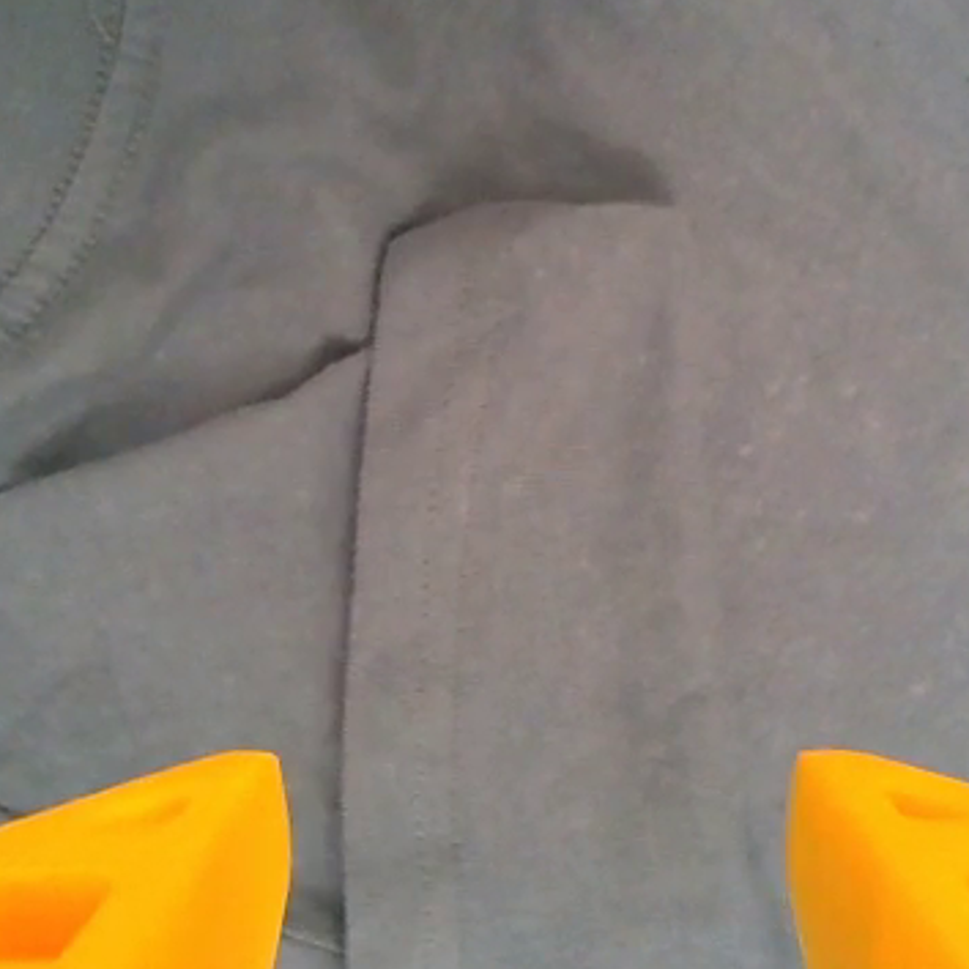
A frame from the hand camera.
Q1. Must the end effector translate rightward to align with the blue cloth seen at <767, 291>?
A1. yes

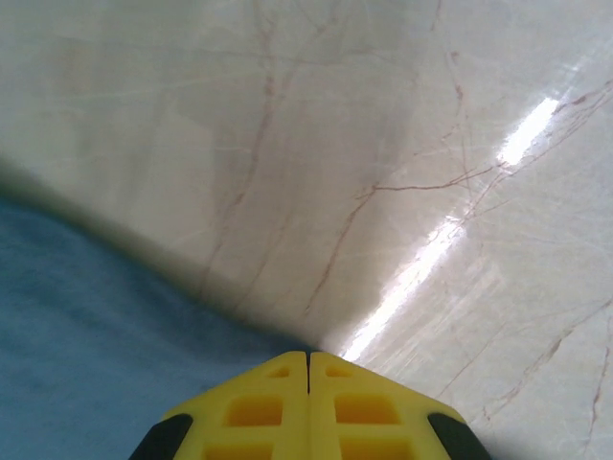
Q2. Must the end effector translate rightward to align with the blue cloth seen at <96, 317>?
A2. no

